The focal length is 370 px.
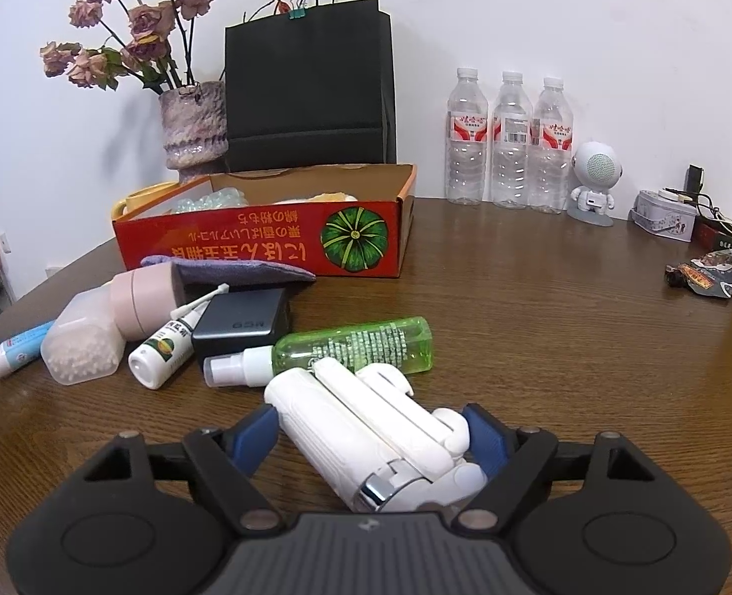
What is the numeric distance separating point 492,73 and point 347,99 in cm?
24.4

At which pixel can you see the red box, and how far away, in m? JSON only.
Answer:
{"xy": [271, 241], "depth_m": 0.328}

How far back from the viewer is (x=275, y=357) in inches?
7.56

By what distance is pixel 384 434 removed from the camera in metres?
0.11

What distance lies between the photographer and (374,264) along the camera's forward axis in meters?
0.32

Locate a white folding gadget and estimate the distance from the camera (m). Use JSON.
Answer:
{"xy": [375, 433], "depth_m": 0.117}

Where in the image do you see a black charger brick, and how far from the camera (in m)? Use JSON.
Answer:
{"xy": [240, 325], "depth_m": 0.212}

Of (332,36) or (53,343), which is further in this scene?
(332,36)

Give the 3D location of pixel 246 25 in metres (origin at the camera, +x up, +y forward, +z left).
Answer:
(0.420, 0.436, 0.182)

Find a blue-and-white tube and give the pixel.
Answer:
(18,348)

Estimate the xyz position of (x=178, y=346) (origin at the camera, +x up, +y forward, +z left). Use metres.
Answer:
(-0.030, 0.214, 0.119)

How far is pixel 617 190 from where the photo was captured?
0.52 m

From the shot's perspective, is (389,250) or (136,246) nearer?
(389,250)

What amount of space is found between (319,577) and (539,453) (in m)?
0.06

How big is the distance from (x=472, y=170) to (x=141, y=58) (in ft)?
1.85

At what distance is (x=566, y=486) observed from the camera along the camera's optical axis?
0.13m

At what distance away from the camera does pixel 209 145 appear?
0.55 metres

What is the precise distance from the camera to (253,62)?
461 mm

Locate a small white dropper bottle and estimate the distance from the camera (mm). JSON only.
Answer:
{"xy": [163, 348], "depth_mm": 205}

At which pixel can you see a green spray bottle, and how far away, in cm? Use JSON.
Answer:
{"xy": [355, 346], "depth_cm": 19.5}

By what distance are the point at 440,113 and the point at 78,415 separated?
1.999 feet

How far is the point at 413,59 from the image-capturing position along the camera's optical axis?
510mm

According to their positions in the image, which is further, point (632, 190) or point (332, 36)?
point (632, 190)
